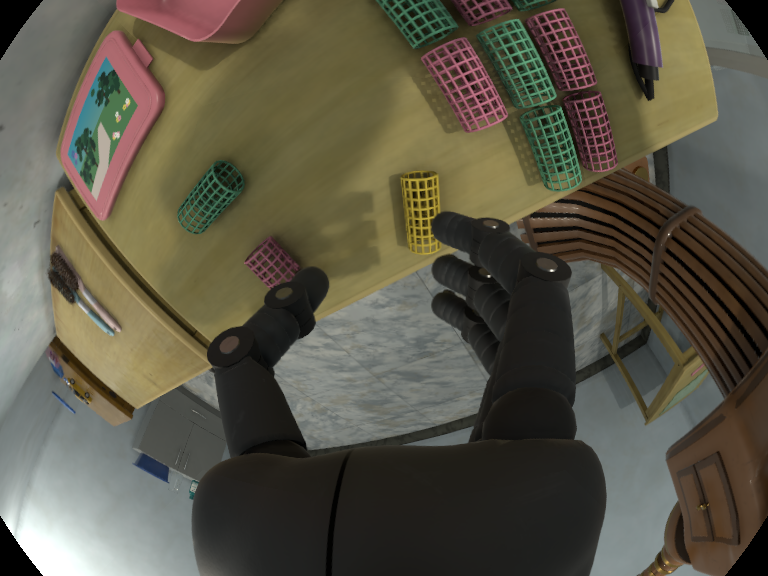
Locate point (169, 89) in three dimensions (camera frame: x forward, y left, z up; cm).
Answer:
(13.5, 18.8, 17.4)

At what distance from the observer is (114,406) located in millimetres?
641

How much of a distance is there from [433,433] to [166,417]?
95.35 inches

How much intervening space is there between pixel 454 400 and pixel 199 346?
187.5cm

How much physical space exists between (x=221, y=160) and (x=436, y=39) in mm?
188

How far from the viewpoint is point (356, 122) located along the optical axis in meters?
0.172

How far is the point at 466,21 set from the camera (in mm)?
113

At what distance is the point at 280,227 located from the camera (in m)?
0.225

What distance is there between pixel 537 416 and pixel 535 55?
0.666 feet

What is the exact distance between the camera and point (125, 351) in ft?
1.333

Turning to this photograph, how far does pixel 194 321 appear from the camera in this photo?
0.993 ft

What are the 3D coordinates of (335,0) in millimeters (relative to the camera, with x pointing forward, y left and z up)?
(110, 35, 205)

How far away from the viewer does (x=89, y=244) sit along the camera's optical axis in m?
0.240

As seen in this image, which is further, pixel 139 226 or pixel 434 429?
pixel 434 429

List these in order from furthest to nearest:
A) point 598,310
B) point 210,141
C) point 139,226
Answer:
point 598,310 → point 139,226 → point 210,141

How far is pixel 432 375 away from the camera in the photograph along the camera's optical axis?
165.6cm

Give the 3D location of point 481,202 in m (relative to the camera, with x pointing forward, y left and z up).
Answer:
(0.209, -0.082, 0.072)

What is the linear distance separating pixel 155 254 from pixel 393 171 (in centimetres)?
28.7

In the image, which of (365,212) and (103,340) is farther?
(103,340)

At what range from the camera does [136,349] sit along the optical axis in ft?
1.293

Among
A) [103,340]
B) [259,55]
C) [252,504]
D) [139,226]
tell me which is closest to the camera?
[252,504]

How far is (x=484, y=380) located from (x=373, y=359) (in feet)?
2.661
